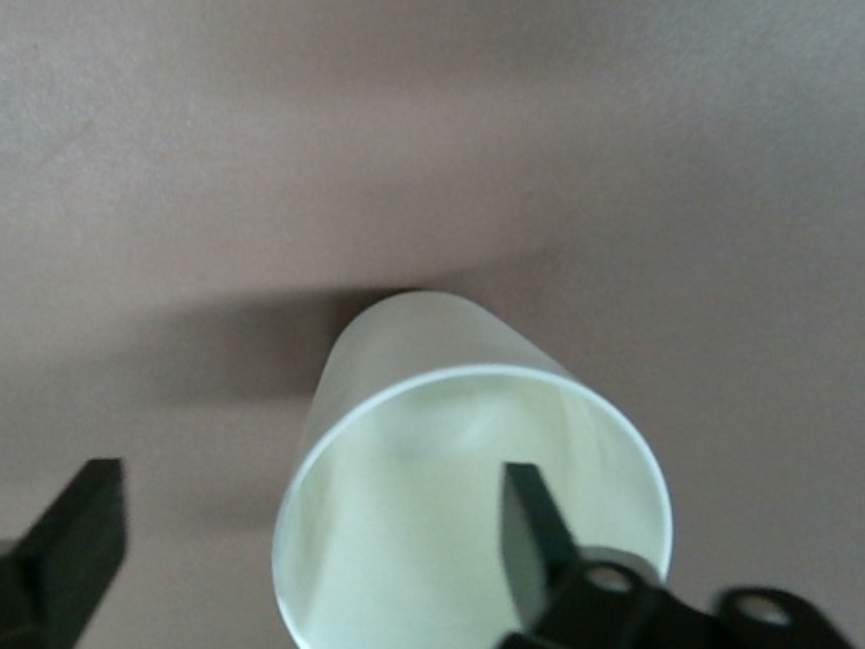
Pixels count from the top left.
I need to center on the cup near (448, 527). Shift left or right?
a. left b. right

b

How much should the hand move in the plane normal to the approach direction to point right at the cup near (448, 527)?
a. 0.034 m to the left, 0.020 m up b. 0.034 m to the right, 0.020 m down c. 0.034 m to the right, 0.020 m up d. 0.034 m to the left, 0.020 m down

b

